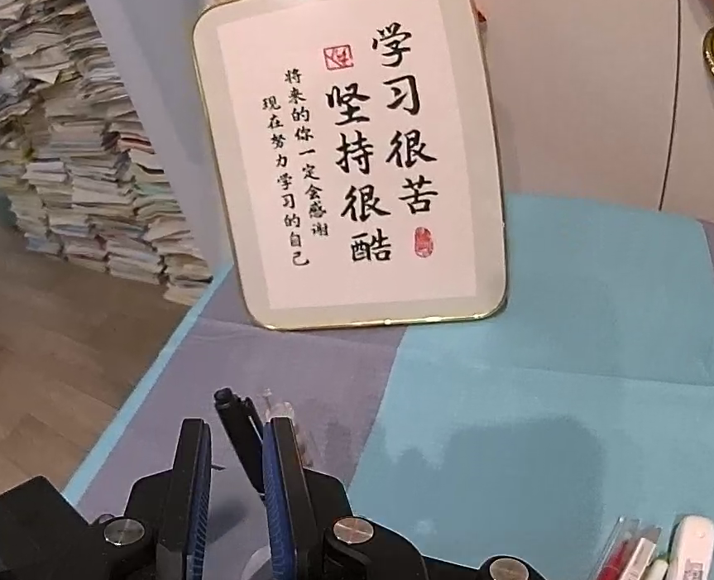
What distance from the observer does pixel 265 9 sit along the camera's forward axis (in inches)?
11.70

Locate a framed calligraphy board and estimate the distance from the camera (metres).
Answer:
[356, 158], 0.327 metres

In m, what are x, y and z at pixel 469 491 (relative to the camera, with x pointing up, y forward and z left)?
(-0.111, 0.269, -0.068)

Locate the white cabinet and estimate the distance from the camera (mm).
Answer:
[587, 66], 498 mm

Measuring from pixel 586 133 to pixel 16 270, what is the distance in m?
1.70

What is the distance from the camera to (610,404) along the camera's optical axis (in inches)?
11.40

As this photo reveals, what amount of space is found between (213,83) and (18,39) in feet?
2.84

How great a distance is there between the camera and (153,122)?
725mm

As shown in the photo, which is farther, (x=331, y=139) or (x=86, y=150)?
(x=86, y=150)

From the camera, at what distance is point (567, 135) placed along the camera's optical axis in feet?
1.86

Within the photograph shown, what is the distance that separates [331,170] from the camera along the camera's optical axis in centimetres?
33.1

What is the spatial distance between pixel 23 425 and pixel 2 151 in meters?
0.79

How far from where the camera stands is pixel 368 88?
0.31m

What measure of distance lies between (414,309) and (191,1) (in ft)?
1.58

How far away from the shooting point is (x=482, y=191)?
324mm

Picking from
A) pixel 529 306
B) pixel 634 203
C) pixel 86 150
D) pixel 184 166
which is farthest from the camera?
pixel 86 150

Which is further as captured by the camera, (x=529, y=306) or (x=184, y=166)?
(x=184, y=166)

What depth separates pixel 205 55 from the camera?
1.023ft

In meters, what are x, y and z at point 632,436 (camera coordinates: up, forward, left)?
(-0.085, 0.271, -0.174)
